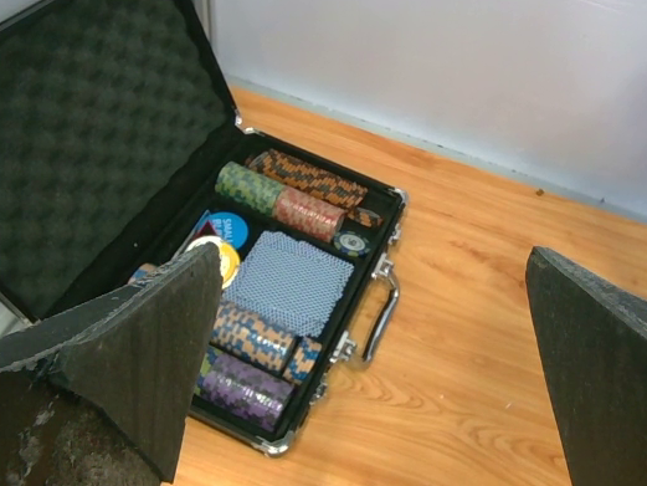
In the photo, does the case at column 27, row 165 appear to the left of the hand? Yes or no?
yes
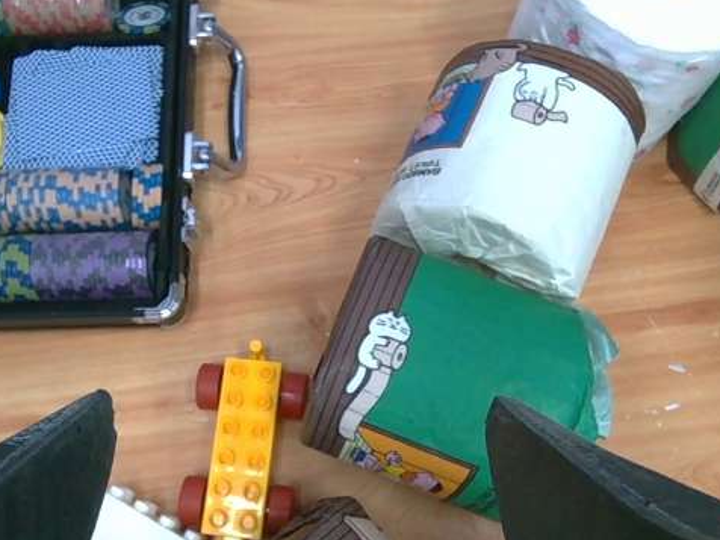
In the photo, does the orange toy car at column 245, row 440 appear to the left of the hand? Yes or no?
yes
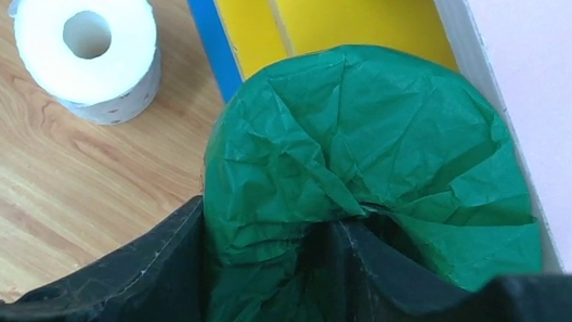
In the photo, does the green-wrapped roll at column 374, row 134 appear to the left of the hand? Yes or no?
no
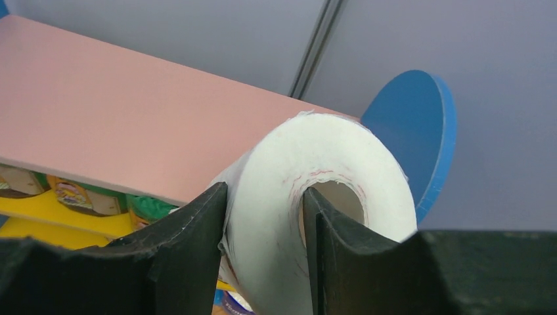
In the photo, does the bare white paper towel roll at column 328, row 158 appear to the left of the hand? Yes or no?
no
